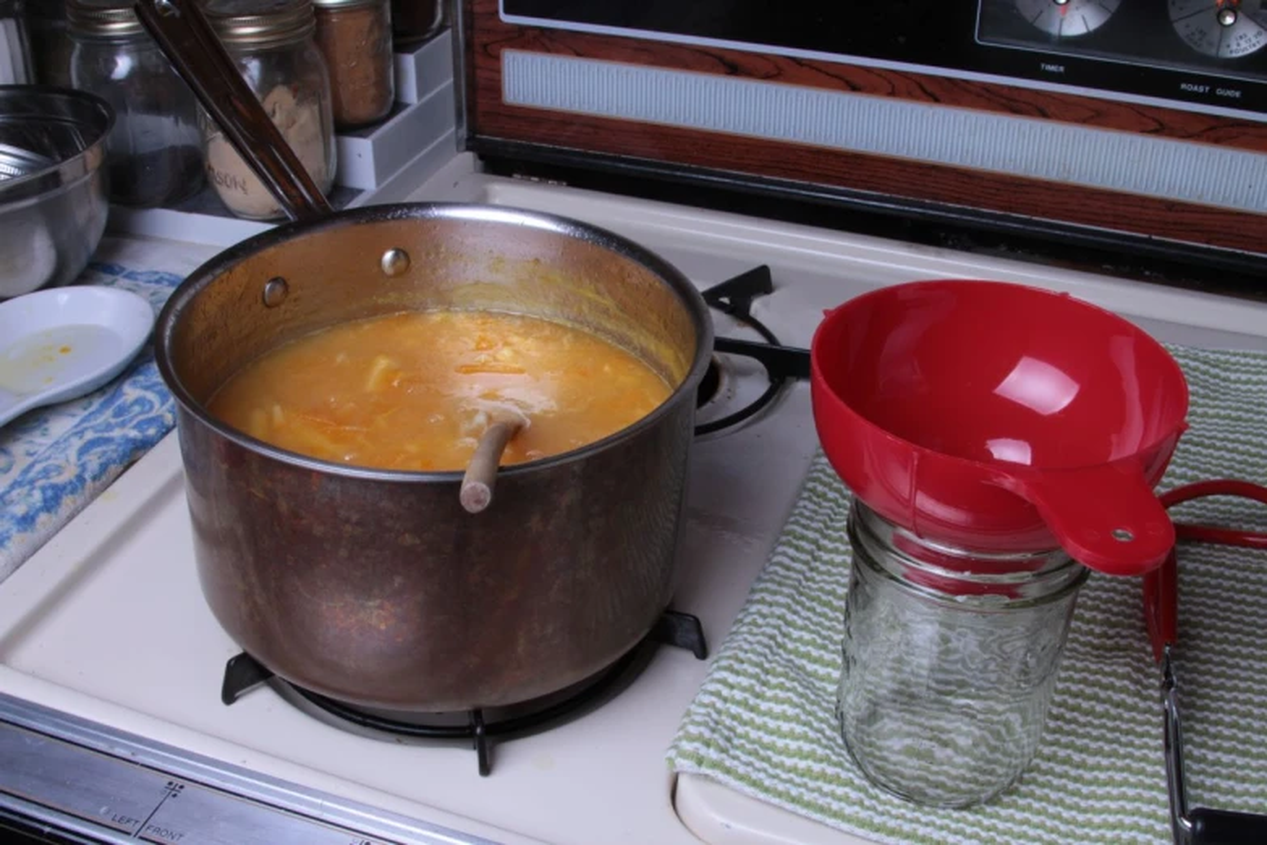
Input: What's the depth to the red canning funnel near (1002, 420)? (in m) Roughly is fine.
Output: Approximately 0.78m.
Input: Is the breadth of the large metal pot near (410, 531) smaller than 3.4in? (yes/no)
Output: No.
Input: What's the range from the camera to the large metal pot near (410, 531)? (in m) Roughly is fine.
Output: Approximately 0.69m.
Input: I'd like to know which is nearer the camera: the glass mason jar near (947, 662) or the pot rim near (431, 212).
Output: The glass mason jar.
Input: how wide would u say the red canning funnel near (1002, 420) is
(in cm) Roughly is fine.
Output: Approximately 14cm.
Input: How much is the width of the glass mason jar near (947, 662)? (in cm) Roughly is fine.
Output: Approximately 8cm.
